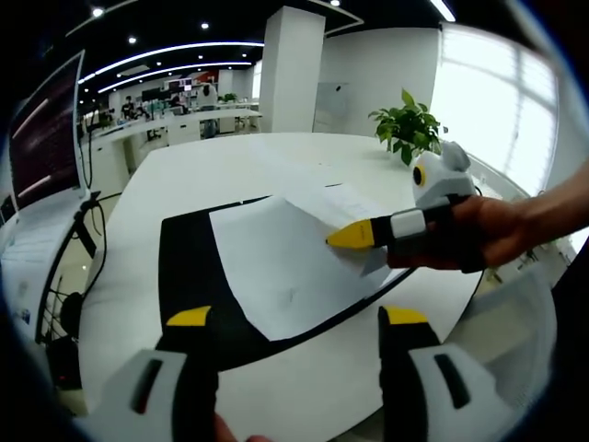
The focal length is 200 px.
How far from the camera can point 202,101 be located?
336.5 centimetres

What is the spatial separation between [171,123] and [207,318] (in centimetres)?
238.7

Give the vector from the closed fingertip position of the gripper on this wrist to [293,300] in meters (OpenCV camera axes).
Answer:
(-0.008, 0.046, 0.123)

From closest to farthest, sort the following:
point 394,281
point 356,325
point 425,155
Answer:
point 425,155
point 356,325
point 394,281

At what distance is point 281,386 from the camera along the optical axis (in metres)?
0.15

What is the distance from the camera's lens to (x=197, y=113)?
2422mm

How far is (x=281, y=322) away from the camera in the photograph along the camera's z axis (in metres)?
0.21

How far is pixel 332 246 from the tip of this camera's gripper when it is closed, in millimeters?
94

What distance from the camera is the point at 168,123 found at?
5.483ft

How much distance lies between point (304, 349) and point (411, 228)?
174 mm

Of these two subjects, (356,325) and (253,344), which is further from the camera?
(356,325)

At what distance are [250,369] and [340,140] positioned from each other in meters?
1.21

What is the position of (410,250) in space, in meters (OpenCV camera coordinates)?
(0.115, 0.029, 0.169)

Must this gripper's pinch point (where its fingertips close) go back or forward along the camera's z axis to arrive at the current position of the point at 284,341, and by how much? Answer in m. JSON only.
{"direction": "forward", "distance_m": 0.080}

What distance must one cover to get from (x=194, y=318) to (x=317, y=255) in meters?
0.23

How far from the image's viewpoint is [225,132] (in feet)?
14.35

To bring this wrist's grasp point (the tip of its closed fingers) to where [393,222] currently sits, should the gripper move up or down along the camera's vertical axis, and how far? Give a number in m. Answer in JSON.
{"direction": "up", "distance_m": 0.057}

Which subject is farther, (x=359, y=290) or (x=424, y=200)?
(x=359, y=290)

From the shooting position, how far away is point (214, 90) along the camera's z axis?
3.40 m

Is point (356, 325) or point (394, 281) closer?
point (356, 325)

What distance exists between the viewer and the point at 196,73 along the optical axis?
496.7 cm

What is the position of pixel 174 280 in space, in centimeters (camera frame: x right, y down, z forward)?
(-18.3, 8.9, 23.9)

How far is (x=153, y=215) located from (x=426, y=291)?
57.5 centimetres

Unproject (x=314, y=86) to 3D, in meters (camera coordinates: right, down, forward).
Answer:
(0.278, -2.147, 2.551)

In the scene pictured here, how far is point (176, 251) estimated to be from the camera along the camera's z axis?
0.28 m

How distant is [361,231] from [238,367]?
0.647ft

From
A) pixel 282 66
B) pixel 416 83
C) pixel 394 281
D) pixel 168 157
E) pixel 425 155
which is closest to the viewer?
pixel 425 155
